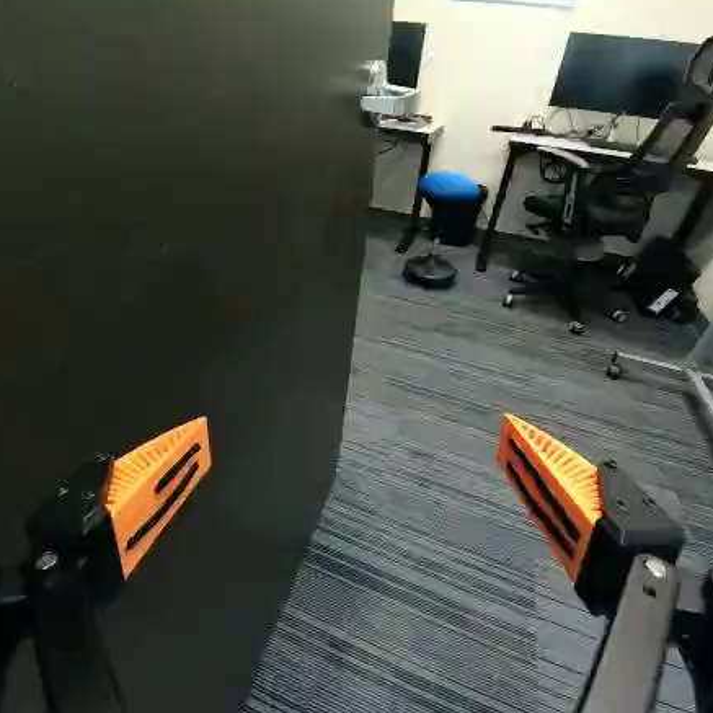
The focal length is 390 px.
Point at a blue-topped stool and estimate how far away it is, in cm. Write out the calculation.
Pixel: (454, 198)
Endpoints: (422, 284), (457, 173)
Span in pixels = sqrt((457 - 422)^2 + (284 - 173)^2) = 116 px
Actual span ≈ 61.9 cm
Distance from the camera = focal length * actual span / span in pixels = 390 * 61.9 / 116 = 208.1 cm
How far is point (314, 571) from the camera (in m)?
0.960
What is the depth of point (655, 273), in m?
2.338
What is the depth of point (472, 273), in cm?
257.9
